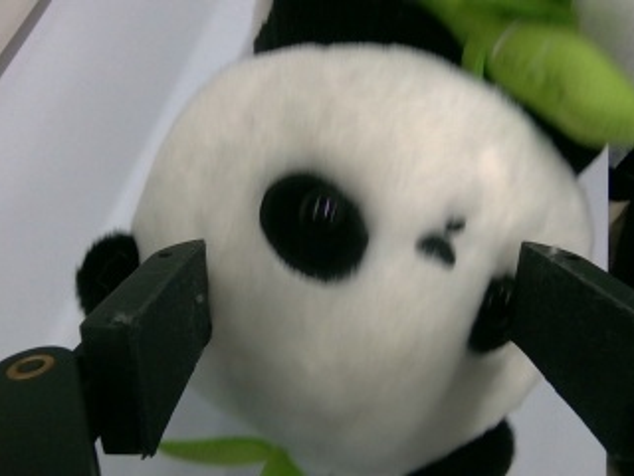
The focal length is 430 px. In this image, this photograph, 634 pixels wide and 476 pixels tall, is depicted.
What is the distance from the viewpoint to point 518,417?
0.184 m

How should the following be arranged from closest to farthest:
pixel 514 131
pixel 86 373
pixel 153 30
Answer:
pixel 86 373 → pixel 514 131 → pixel 153 30

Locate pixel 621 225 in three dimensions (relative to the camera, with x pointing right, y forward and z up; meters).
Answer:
(0.241, 0.335, 0.010)

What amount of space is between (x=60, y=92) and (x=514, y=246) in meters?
0.229

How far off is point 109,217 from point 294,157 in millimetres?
138

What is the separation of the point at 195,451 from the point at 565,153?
0.168 meters

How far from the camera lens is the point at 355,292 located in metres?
0.102

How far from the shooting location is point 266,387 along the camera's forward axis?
4.36 inches

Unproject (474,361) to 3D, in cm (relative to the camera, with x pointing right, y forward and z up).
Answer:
(3.7, 10.1, -2.9)

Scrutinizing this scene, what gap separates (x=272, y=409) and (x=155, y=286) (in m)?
0.055

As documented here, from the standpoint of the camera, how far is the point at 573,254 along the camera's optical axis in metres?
0.084

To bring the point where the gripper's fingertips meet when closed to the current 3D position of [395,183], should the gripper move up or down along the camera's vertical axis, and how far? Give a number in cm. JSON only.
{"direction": "up", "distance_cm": 2.0}

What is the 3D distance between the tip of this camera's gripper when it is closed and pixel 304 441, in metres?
0.049

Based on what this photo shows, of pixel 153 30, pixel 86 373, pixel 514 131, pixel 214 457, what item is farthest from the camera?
pixel 153 30

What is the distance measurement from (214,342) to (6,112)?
0.195 metres

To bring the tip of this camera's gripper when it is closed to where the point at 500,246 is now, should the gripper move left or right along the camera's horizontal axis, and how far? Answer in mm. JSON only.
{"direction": "right", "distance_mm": 29}

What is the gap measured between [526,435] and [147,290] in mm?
178

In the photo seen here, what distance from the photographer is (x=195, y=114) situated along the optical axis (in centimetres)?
9.9

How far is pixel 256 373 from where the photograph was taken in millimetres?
111

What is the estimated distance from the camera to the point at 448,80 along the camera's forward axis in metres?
0.104

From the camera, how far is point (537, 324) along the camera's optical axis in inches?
3.40

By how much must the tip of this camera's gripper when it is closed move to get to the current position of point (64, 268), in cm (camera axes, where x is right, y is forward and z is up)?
(-12.3, 7.8, -0.6)

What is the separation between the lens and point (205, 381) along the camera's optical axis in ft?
0.341

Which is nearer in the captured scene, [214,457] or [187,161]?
[187,161]

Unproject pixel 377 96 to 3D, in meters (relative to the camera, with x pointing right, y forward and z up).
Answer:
(0.014, 0.101, 0.033)

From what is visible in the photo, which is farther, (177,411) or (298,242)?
(177,411)

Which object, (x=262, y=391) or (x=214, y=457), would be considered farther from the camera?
(x=214, y=457)
